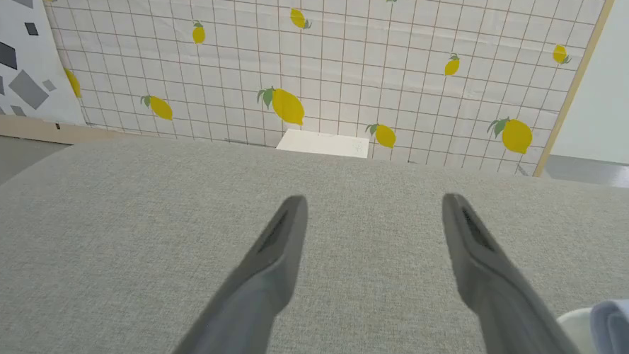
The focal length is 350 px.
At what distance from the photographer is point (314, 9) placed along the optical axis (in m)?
0.768

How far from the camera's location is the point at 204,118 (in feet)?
3.216

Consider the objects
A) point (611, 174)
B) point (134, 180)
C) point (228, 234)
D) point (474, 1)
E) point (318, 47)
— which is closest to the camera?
point (228, 234)

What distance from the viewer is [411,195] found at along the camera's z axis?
12.94 inches

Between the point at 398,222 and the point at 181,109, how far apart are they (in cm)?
83.6

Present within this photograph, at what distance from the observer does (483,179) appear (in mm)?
367

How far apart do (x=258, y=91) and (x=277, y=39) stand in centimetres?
14.4

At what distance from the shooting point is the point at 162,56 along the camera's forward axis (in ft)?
2.955

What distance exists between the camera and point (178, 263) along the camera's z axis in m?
0.253

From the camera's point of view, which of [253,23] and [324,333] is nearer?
[324,333]

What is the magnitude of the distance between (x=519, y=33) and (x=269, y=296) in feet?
2.796

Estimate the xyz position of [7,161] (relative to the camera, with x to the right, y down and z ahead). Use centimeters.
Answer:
(-85.5, -4.2, 104.9)

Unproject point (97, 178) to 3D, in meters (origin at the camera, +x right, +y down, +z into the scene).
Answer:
(-0.208, 0.001, 0.358)

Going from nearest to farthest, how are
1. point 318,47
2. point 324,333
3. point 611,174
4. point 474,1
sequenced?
point 324,333 < point 474,1 < point 318,47 < point 611,174

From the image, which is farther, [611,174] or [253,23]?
[611,174]

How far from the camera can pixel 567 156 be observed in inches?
39.89

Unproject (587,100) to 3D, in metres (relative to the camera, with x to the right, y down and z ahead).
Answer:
(0.796, -0.228, 0.907)

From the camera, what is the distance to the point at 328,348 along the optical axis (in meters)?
0.197

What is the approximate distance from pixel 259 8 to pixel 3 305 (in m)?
0.728

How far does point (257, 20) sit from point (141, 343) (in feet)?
2.466

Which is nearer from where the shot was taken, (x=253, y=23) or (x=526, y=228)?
(x=526, y=228)

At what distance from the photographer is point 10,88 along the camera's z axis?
1.042m

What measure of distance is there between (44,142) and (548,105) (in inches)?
56.48
